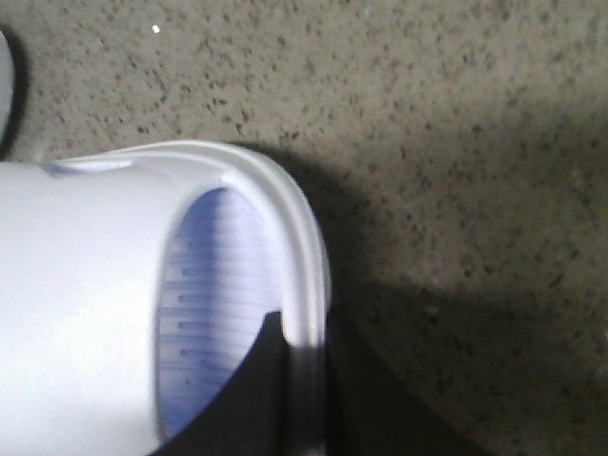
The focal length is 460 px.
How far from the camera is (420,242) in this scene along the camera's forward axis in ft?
0.466

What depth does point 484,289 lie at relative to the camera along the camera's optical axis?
5.25 inches

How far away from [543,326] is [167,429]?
0.342 ft

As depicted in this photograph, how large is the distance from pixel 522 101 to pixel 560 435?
92mm

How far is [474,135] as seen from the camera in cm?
14.1

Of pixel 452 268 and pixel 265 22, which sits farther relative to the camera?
pixel 265 22

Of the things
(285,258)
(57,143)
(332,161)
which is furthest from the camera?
(57,143)

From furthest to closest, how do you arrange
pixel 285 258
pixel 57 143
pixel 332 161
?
pixel 57 143
pixel 332 161
pixel 285 258

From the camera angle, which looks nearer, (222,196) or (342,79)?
(222,196)

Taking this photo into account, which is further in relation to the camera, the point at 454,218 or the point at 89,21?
the point at 89,21

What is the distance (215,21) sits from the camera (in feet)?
0.595

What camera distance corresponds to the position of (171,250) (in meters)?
0.134

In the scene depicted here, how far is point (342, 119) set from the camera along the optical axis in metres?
0.157

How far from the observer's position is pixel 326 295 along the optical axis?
0.112 meters

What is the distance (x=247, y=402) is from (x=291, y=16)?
0.458 ft

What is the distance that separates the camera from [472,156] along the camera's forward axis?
14.0 cm

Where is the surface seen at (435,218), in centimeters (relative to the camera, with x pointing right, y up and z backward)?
(3.9, 0.0, -14.1)

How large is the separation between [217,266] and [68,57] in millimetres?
138

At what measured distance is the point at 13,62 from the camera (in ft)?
0.722

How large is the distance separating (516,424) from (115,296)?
4.47 inches

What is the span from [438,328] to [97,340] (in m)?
0.095

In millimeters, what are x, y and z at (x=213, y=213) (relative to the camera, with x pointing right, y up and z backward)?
(-27, 1, -135)

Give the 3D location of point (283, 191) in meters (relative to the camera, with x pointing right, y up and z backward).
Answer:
(-0.006, 0.007, -0.122)
